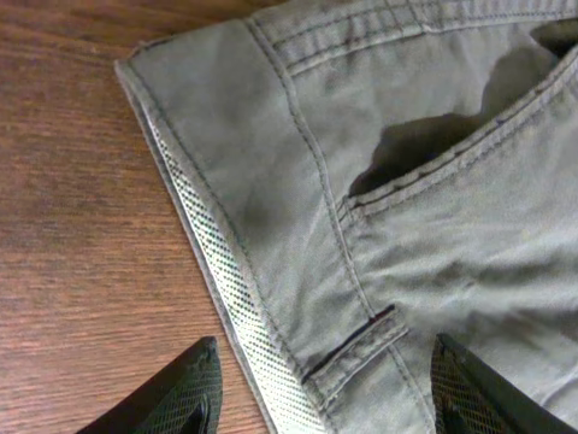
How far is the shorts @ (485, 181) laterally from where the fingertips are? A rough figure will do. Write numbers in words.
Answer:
Six centimetres right.
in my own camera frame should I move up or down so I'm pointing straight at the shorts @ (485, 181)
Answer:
Up.
